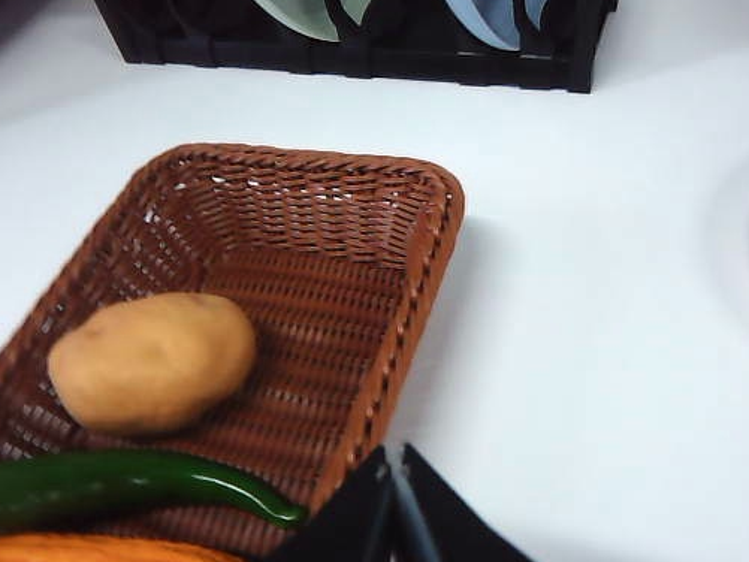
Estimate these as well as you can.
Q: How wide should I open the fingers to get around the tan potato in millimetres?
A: 62
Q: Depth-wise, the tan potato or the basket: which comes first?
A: tan potato
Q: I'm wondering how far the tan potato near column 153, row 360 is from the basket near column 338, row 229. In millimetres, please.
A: 137
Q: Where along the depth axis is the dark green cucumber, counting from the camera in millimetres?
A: 284
